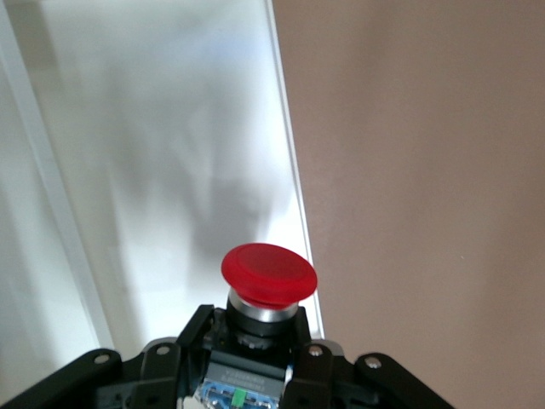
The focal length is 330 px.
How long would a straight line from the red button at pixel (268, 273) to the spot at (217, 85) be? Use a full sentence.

The segment joining the red button at pixel (268, 273) and the spot at (217, 85) has a length of 13.2 centimetres.

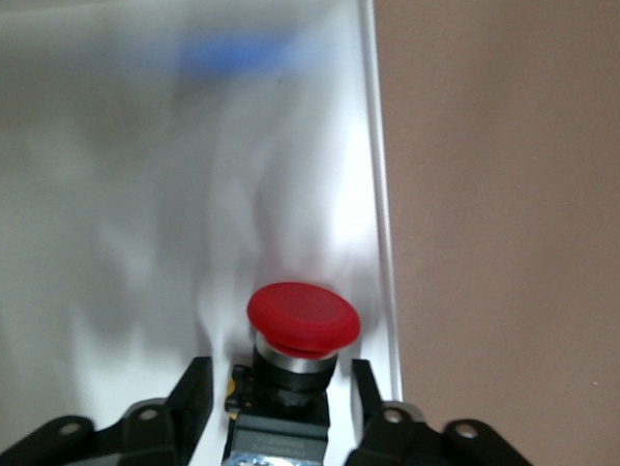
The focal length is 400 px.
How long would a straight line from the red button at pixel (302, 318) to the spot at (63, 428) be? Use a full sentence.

The segment joining the red button at pixel (302, 318) and the spot at (63, 428) has a length of 7.4 centimetres.

